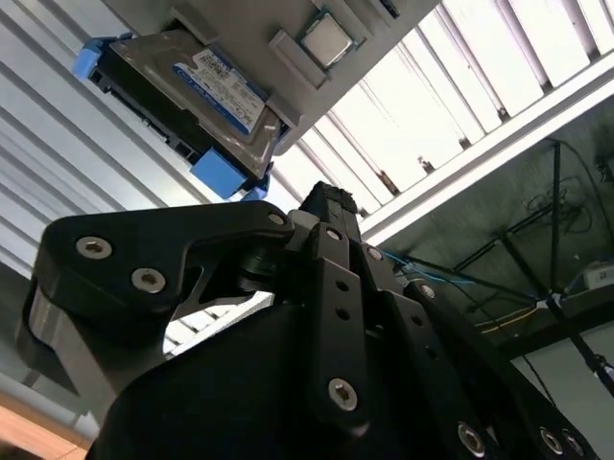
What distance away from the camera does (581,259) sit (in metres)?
1.416

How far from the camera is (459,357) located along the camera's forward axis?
3.98 inches

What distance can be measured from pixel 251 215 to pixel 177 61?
6.69 inches

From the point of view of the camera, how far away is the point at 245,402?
62 mm

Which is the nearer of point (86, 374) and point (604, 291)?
point (86, 374)

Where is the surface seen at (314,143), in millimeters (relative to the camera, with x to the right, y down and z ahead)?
(9, -82, 367)

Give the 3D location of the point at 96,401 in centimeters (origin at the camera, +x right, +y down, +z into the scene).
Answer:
(-3.7, 3.1, 6.6)

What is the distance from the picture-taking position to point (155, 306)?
0.225ft

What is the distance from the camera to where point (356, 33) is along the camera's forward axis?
11.77 inches

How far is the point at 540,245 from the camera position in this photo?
1.380 metres

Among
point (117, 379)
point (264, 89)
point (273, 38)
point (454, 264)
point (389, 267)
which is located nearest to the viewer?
point (117, 379)

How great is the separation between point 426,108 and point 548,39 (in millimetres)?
108

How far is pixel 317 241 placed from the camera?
11.2 cm

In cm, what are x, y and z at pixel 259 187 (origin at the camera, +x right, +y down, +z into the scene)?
(-2.6, -2.4, 22.0)

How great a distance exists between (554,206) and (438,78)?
108.4cm

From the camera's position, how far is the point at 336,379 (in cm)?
6.6

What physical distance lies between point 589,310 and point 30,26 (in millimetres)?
1884

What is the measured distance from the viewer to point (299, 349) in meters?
0.076

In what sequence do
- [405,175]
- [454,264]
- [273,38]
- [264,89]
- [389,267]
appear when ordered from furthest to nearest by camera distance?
[454,264]
[405,175]
[264,89]
[273,38]
[389,267]

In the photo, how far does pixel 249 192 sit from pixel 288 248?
11.2cm

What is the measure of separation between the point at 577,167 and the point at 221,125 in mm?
1387

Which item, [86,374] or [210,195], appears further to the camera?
[210,195]

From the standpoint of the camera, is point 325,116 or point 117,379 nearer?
point 117,379
